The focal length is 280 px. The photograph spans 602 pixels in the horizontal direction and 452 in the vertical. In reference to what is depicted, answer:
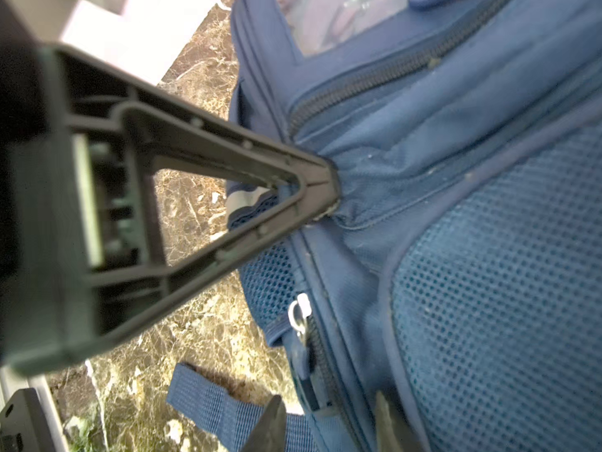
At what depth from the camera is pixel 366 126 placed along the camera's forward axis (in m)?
0.100

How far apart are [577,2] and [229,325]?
0.221 meters

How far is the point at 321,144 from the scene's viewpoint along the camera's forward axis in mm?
111

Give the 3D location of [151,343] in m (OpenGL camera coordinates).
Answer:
(-0.116, -0.087, -0.231)

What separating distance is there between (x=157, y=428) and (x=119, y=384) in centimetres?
5.4

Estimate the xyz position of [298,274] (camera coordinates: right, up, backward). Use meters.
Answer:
(-0.001, -0.018, -0.112)

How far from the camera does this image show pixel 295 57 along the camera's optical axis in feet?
0.378

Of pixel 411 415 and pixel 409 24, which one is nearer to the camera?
pixel 411 415

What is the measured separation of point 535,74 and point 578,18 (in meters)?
0.016

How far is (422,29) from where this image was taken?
9.9 centimetres

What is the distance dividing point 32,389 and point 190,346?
0.180 metres

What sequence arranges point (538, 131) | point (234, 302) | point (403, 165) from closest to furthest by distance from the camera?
1. point (538, 131)
2. point (403, 165)
3. point (234, 302)

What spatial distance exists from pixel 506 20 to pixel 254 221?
0.099 metres

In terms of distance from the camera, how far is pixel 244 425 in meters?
0.166

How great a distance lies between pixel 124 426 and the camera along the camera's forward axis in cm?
21.6

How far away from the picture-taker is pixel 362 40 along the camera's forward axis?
107 mm

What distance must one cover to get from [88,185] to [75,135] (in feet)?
0.034

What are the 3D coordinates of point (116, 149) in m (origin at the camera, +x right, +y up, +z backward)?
(-0.044, 0.017, -0.073)

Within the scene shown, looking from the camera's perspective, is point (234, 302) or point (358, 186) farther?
point (234, 302)

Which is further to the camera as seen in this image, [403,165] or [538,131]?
[403,165]

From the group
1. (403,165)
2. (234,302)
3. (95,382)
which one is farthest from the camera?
(95,382)

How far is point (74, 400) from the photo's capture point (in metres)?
0.251

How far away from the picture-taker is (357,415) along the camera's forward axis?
9.5 centimetres
